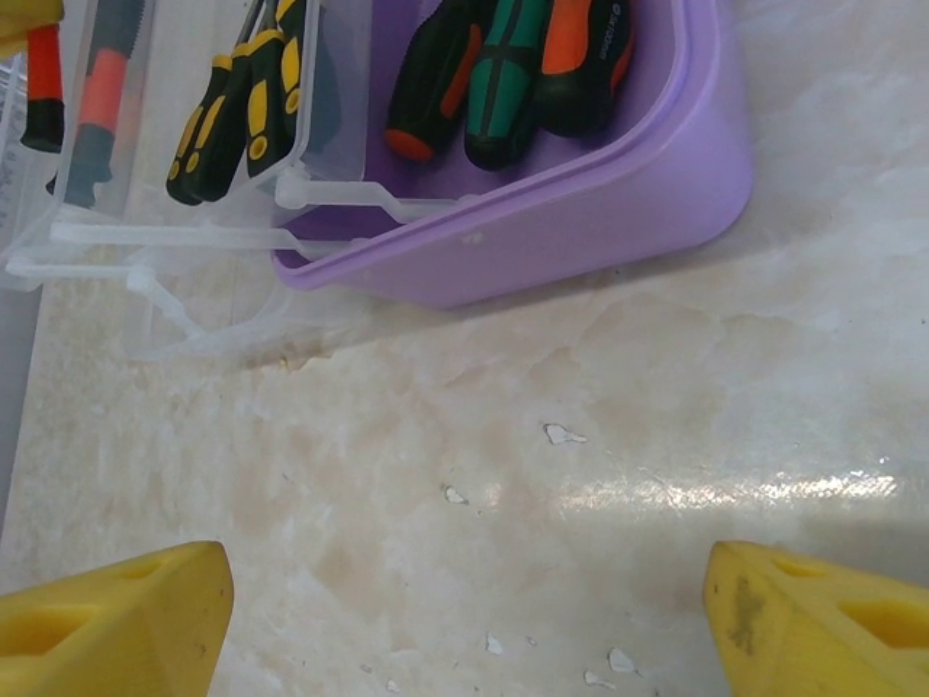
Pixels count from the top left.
wrist-cam fingertip alignment to the black-orange screwdriver at (591, 32) - right 4 centimeters; up 9 centimeters
wrist-cam fingertip alignment to the purple box at (659, 185) - right 4 centimeters; up 5 centimeters
